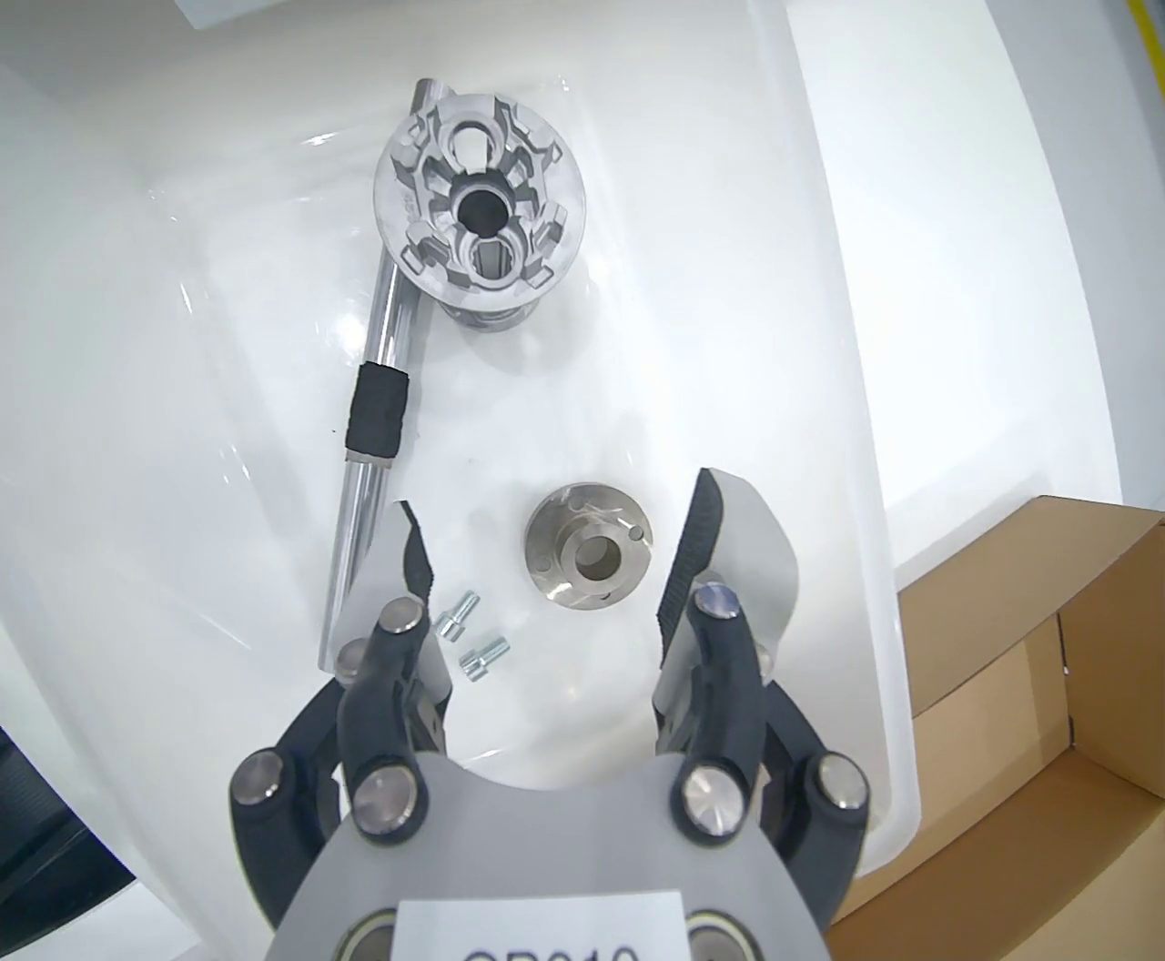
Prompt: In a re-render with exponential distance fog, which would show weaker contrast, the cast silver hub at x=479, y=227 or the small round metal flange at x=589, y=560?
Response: the small round metal flange

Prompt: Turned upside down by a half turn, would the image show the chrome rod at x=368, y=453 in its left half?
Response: no

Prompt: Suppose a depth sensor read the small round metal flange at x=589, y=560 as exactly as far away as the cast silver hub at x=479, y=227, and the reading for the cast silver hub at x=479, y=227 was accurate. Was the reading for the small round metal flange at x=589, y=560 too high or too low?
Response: too low

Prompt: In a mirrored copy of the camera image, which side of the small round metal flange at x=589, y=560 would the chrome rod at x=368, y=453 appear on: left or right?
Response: right

